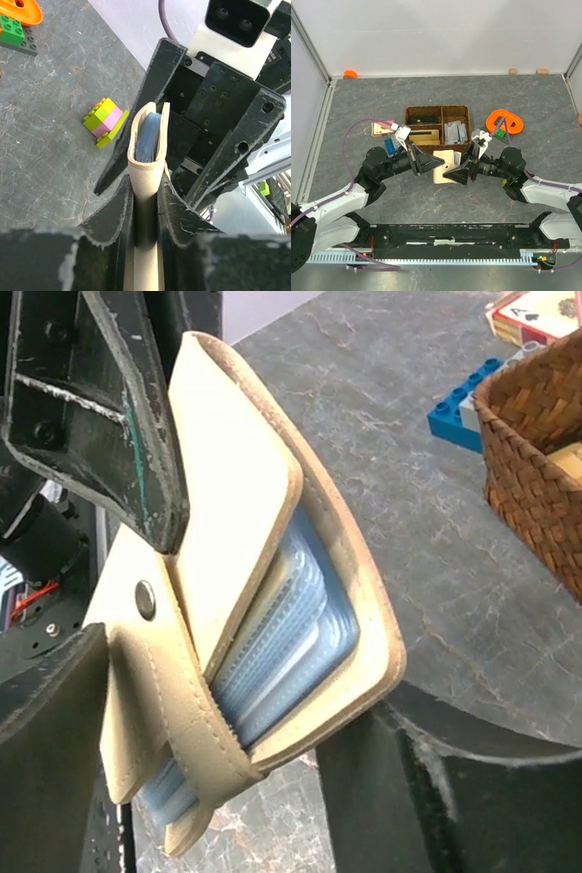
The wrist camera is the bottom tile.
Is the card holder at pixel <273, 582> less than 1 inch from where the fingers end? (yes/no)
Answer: No
